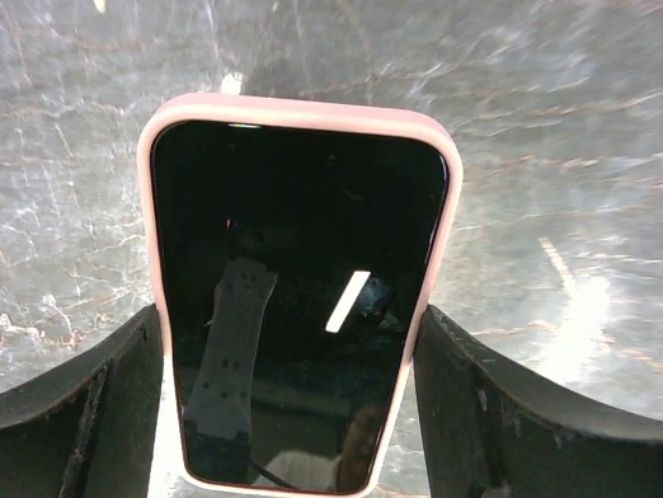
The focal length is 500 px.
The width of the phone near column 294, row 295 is 0.075 m.
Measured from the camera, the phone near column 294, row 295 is 0.136 m away.
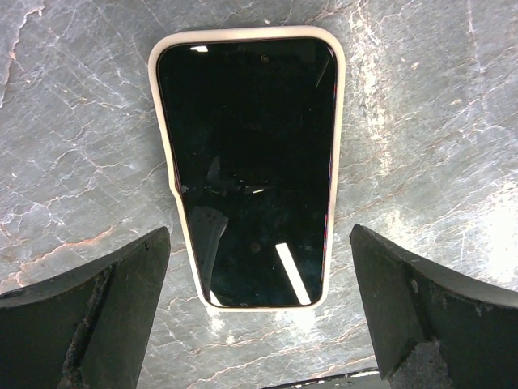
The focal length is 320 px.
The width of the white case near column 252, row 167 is 0.080 m.
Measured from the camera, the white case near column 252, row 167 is 0.146 m away.
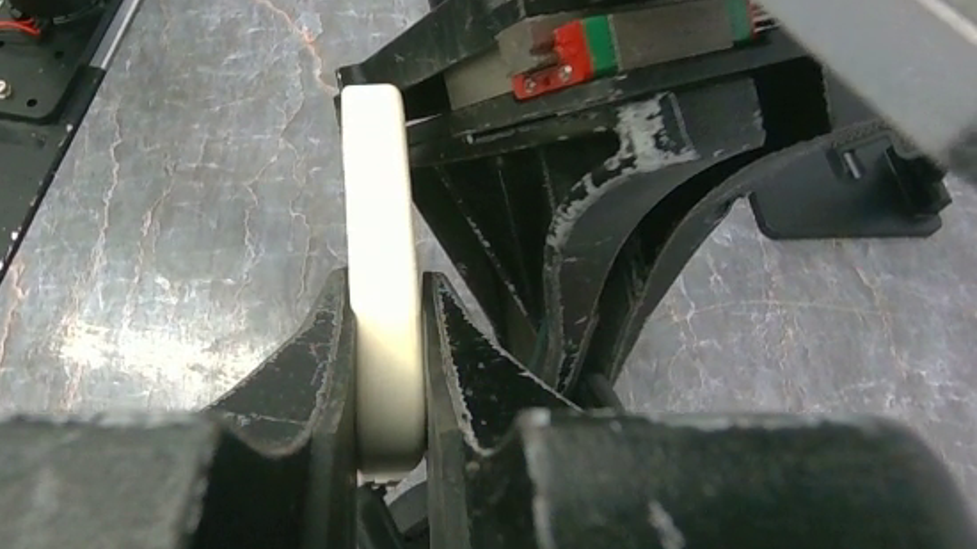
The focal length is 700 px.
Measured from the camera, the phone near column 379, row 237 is 0.121 m away.
